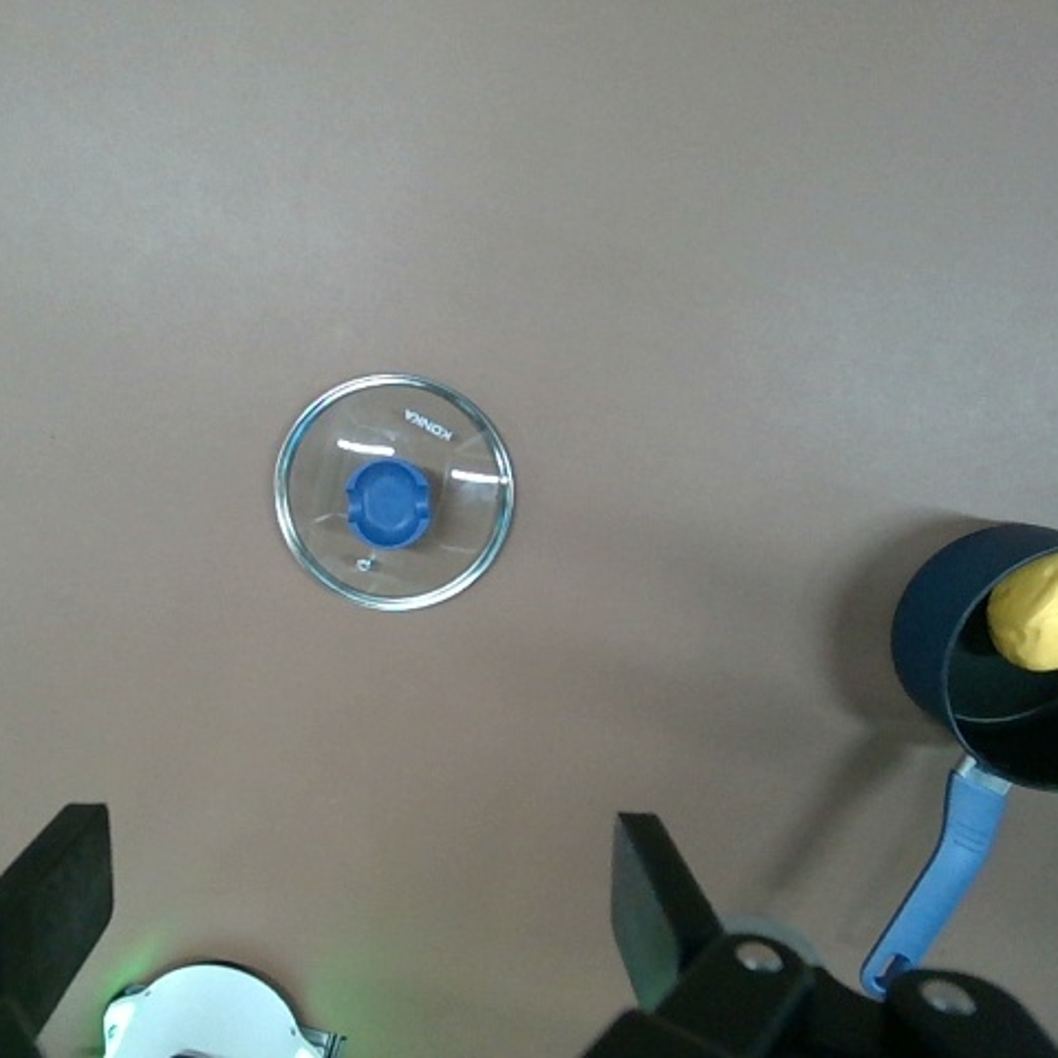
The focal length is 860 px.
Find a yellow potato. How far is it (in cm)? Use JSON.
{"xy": [1054, 605], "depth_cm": 56.3}
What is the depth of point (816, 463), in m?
0.607
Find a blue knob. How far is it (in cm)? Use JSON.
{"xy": [389, 494], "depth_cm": 56.9}
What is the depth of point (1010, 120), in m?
0.558
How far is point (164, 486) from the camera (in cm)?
63.2
